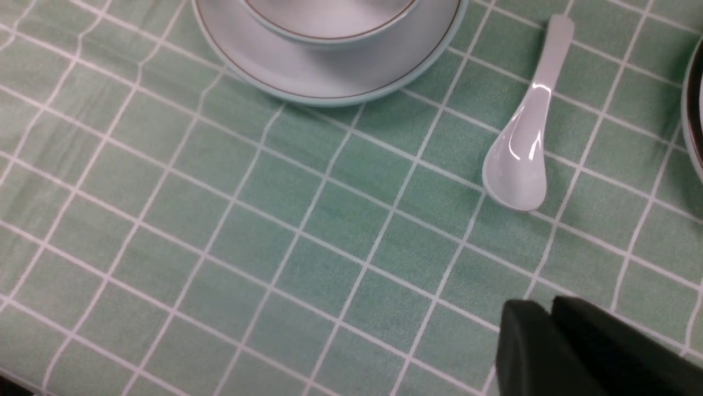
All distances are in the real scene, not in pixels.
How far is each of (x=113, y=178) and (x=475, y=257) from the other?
0.239m

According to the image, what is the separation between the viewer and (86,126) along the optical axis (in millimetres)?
333

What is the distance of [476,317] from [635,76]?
0.630 feet

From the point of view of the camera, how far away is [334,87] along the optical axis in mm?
318

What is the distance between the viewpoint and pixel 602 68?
0.334 meters

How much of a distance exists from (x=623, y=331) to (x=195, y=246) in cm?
27.6

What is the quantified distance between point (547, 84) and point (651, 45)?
80 mm

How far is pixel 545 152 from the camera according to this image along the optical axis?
325mm

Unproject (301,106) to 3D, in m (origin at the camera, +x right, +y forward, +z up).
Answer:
(-0.040, 0.332, 0.067)

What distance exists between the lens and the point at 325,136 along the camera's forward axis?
1.078 ft

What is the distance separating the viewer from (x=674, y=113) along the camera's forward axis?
1.077 feet

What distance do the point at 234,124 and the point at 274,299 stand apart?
119mm

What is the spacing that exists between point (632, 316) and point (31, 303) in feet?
1.222

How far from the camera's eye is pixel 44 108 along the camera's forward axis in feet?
1.101

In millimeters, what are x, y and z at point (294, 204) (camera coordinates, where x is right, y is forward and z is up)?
(-43, 322, 1)

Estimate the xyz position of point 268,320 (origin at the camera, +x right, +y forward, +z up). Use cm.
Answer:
(-5.8, 31.0, -7.0)

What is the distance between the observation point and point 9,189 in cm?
32.7

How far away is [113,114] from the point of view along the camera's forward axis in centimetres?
33.4
